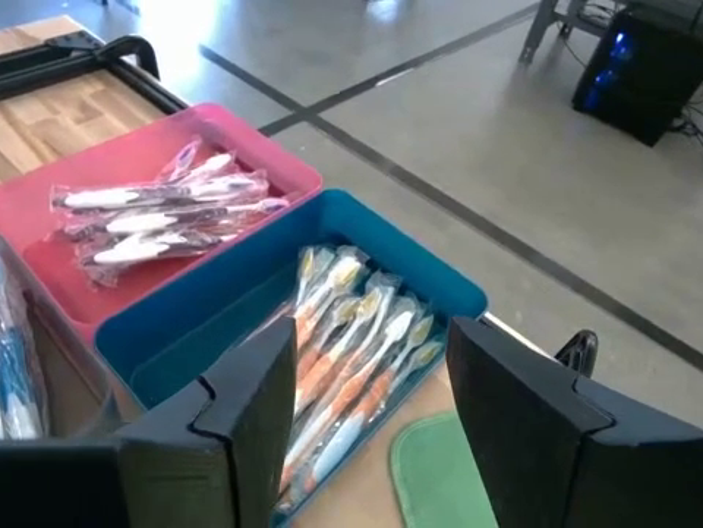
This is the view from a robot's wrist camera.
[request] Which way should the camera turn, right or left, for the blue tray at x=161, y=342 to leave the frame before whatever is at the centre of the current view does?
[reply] right
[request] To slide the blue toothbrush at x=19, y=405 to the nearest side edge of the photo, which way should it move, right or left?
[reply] left
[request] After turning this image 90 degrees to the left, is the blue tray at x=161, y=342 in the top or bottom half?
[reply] bottom
